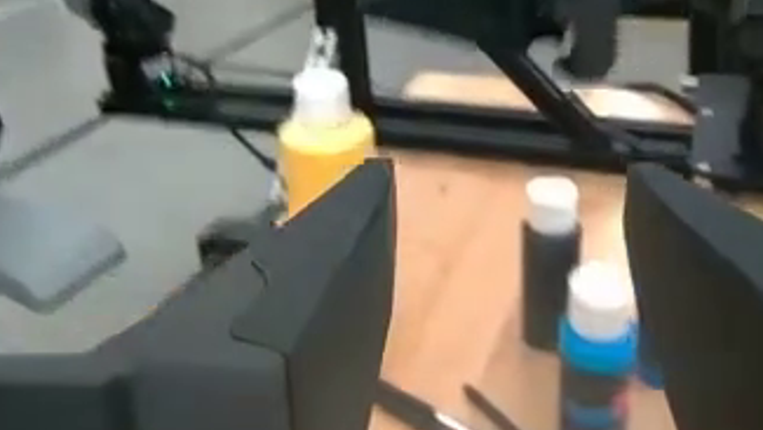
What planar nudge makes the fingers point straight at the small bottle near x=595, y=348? Right by 5.2 centimeters, down by 16.1 centimeters.
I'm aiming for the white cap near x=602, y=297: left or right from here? Right.
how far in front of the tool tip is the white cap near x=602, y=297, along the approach Roughly 18.2 centimeters.
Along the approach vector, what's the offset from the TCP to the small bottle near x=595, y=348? Roughly 17.8 centimeters.
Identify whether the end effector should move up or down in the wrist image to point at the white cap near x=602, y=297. Down.
